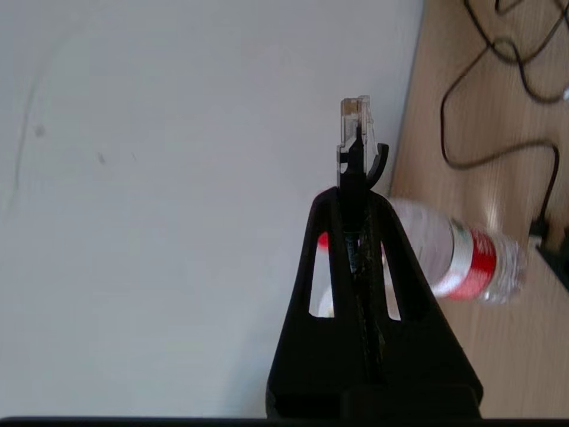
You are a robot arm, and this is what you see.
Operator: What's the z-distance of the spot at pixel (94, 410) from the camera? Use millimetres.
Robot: That's 364 millimetres.
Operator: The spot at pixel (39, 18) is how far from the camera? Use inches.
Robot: 13.7 inches from the camera.
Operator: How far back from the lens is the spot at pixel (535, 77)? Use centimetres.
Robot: About 38.9 centimetres.
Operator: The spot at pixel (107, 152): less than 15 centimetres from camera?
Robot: No.
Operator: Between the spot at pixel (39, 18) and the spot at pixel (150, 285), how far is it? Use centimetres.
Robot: About 25.1 centimetres, straight-line.
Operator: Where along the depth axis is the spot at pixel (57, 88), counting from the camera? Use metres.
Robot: The spot at pixel (57, 88) sits about 0.353 metres away.
